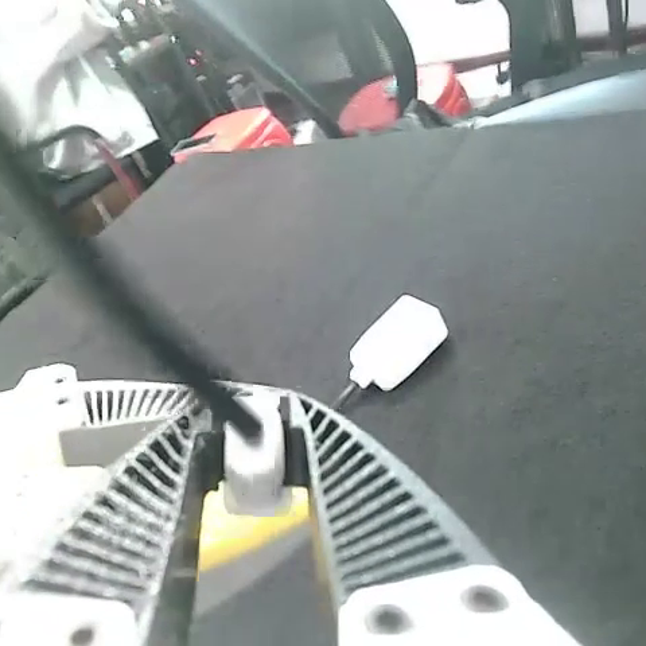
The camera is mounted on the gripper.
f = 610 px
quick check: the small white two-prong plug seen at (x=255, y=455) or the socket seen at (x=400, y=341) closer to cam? The small white two-prong plug.
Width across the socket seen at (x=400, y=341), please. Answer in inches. Just about 1.3in.
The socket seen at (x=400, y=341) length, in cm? Best guess, 5.9cm.
